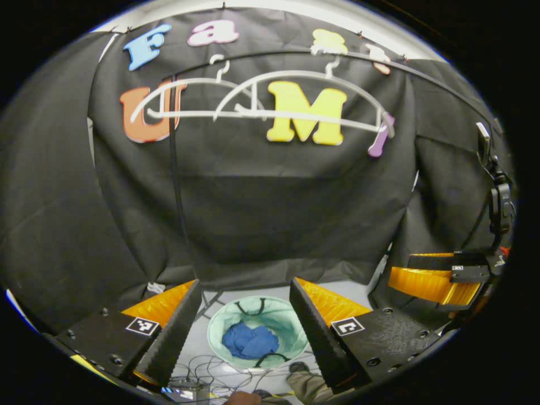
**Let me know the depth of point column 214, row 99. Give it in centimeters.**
51.2 cm

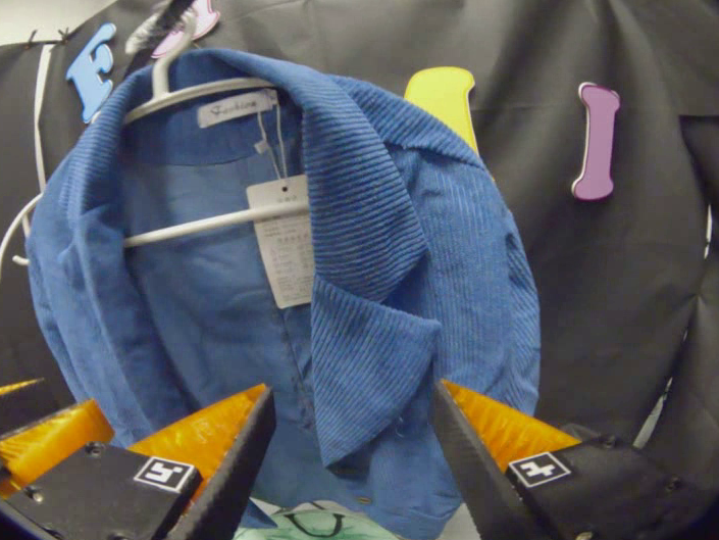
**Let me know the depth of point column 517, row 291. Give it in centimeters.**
18.0 cm

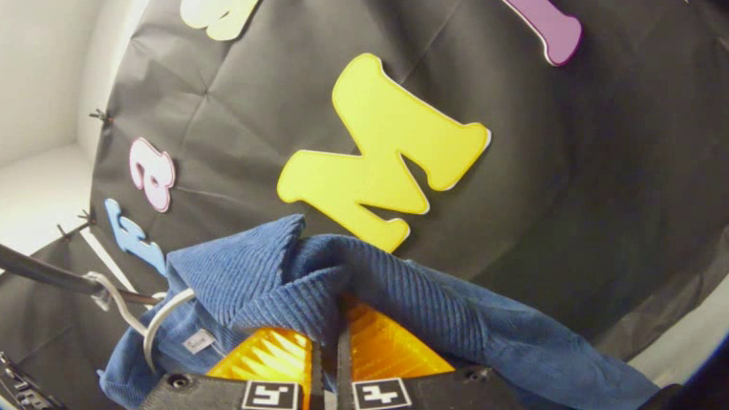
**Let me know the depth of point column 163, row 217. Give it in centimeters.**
72.3 cm

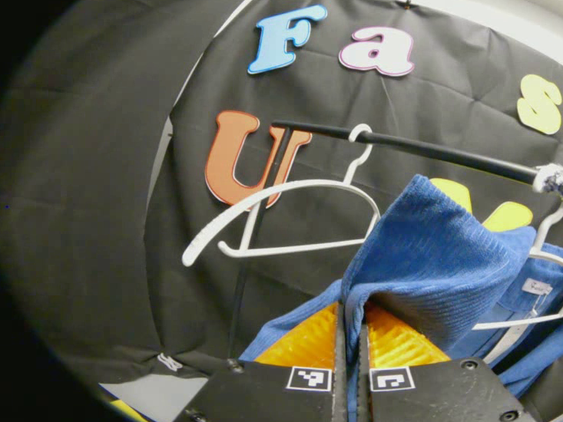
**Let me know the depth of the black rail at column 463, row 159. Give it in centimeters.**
17.0 cm

